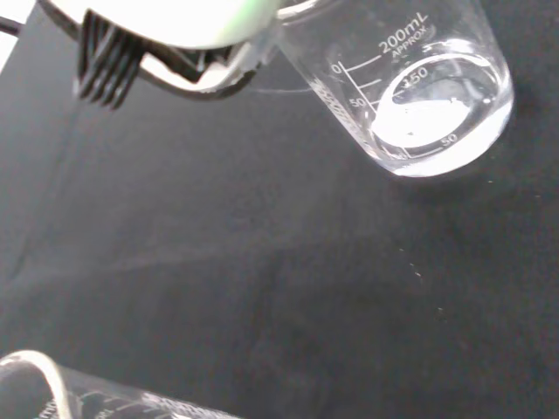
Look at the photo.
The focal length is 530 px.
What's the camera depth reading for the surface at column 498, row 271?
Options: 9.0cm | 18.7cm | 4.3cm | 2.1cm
18.7cm
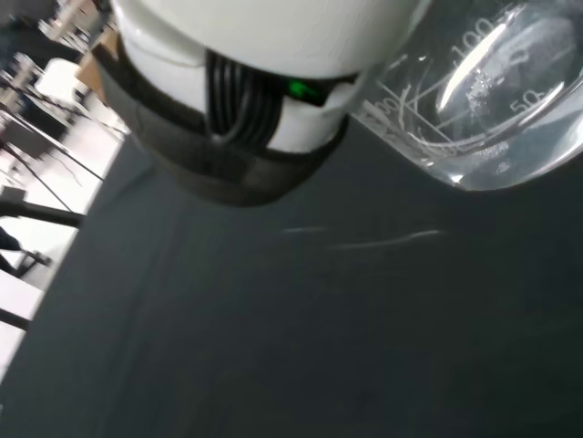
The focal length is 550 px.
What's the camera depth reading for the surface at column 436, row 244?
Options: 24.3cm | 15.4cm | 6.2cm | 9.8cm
24.3cm
